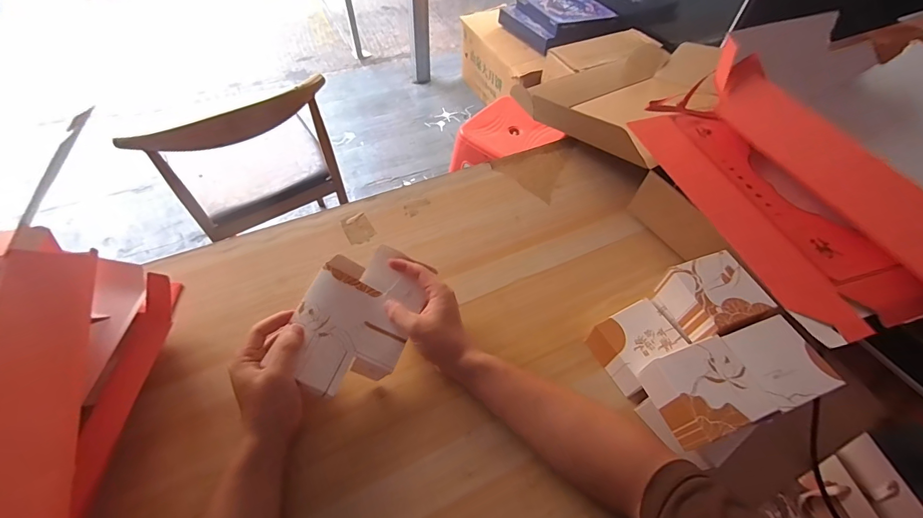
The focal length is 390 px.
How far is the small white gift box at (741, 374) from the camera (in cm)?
42.0
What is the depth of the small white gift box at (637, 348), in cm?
49.0
